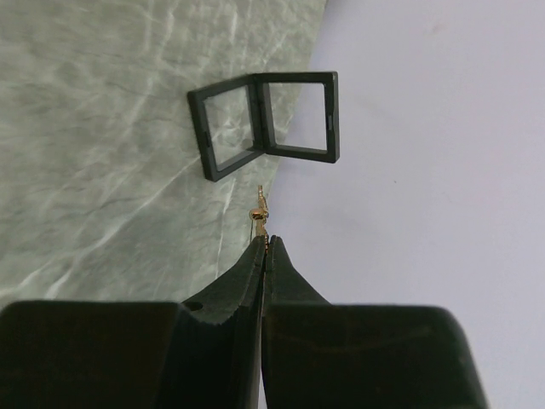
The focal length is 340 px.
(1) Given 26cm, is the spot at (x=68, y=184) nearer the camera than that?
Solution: yes
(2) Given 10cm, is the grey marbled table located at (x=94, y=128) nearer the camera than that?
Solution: no
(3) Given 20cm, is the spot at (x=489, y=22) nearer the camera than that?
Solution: no
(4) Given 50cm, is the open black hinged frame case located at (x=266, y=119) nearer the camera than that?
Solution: yes
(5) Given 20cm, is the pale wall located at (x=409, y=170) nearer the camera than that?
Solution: no
